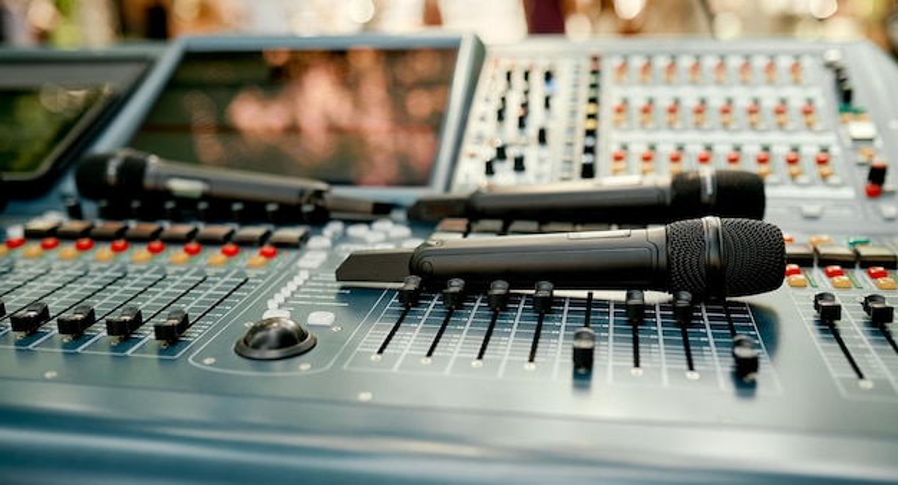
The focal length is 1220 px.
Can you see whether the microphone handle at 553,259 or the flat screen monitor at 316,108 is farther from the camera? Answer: the flat screen monitor
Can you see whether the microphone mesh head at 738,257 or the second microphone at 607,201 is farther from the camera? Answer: the second microphone
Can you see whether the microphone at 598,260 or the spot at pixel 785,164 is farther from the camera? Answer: the spot at pixel 785,164
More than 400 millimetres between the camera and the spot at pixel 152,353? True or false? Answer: true
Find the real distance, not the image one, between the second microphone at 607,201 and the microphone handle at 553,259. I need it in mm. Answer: approximately 146 millimetres
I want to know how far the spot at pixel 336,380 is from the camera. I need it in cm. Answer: approximately 66.6 centimetres
